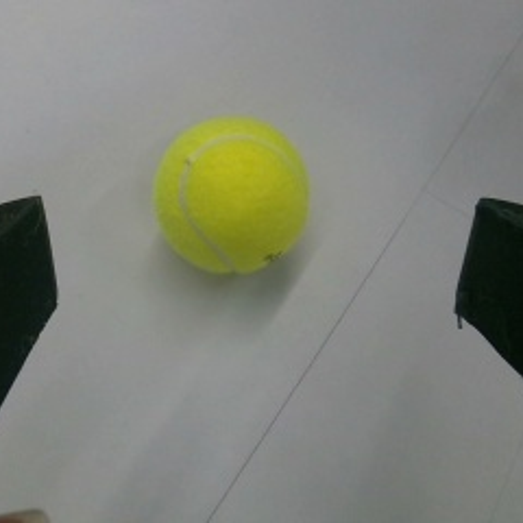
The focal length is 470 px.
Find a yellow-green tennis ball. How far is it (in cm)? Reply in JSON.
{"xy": [232, 190], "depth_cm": 17.4}
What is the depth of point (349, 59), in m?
0.301
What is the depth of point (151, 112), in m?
0.265
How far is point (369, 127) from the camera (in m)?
0.276
